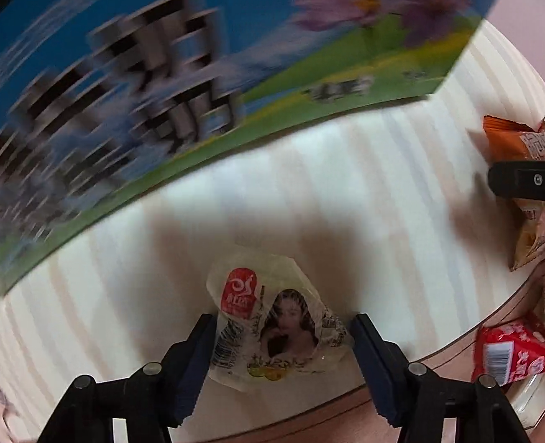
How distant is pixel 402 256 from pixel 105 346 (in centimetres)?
14.9

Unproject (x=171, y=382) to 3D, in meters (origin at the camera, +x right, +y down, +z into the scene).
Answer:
(-0.030, 0.046, 0.059)

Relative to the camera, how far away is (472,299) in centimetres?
9.4

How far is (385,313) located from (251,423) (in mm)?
81

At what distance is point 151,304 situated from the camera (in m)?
0.100

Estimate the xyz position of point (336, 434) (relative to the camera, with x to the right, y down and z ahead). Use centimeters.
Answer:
(3.1, 10.4, 9.1)

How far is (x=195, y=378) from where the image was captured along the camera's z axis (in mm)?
71

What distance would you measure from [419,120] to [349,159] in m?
0.048

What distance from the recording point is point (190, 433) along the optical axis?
0.093m

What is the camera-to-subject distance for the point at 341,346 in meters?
0.094

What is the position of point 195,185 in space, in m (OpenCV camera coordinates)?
(-0.033, -0.016, 0.108)

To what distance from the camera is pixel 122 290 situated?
0.101m

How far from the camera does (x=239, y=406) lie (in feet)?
0.308

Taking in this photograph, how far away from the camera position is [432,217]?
0.101m

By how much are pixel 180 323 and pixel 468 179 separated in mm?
155

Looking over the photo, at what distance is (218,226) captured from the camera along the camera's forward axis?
0.104m

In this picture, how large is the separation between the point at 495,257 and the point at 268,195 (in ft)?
0.397

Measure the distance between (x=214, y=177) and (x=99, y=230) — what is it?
0.066m
